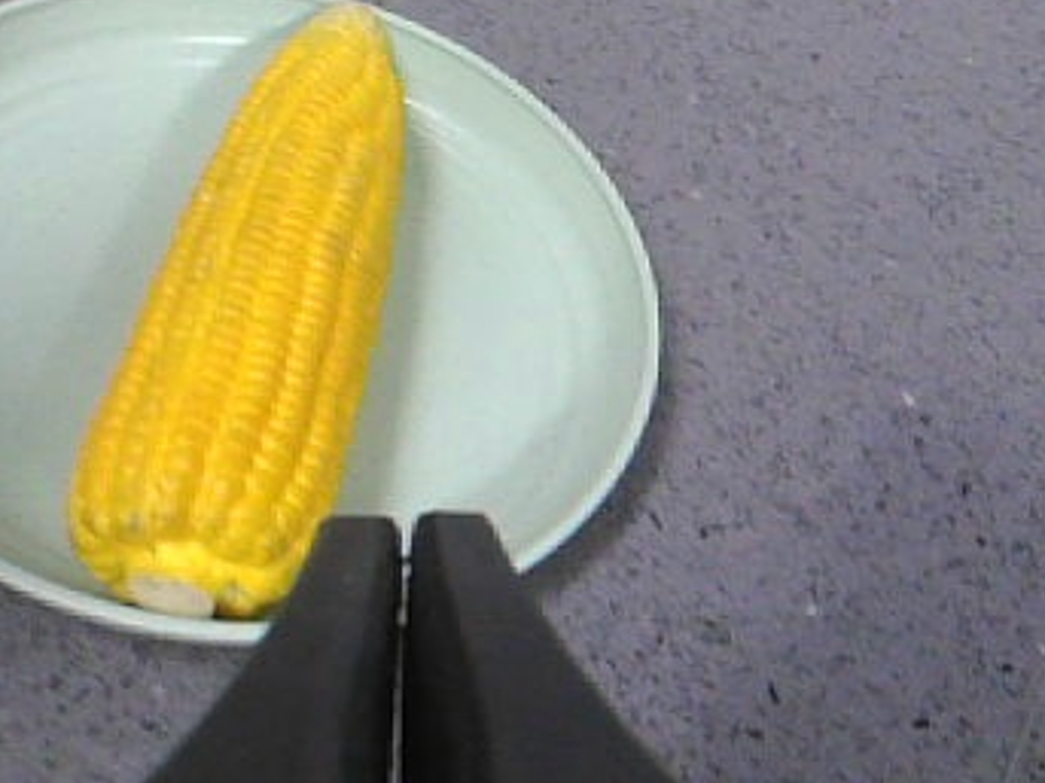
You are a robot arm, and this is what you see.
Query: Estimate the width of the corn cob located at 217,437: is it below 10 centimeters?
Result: yep
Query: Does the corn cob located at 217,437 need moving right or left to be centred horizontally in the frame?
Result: right
